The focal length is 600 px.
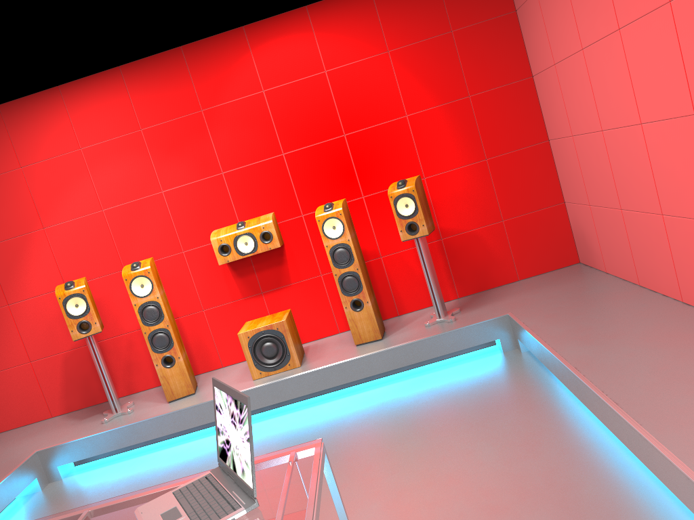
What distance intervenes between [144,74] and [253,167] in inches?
42.6

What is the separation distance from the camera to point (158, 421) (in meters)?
4.16

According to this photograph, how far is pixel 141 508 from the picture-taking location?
172 cm

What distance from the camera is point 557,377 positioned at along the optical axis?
125 inches

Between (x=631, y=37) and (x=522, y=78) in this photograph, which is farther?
(x=522, y=78)

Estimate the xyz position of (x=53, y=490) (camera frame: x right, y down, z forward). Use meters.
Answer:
(-1.99, 1.56, 4.07)

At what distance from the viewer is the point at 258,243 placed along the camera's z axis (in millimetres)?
4543

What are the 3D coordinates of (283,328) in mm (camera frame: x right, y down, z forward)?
(-447, 481, 4242)

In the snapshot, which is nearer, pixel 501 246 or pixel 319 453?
pixel 319 453

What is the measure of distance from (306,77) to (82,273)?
2.37m

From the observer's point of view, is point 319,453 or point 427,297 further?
point 427,297

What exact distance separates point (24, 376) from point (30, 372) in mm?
72

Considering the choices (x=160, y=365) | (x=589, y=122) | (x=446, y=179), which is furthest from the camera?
(x=446, y=179)

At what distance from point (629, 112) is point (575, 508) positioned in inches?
82.9

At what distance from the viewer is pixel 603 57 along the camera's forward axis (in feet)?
11.0

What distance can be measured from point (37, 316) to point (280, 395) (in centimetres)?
224

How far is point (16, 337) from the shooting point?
4.91 m

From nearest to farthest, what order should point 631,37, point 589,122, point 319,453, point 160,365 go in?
point 319,453 < point 631,37 < point 589,122 < point 160,365

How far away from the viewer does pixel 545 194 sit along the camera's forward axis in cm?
470

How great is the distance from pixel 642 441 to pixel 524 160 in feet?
9.45

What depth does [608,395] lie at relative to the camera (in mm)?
2523

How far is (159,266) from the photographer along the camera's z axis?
4810 mm

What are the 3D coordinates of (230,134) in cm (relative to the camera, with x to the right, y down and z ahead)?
(-90, -97, 466)
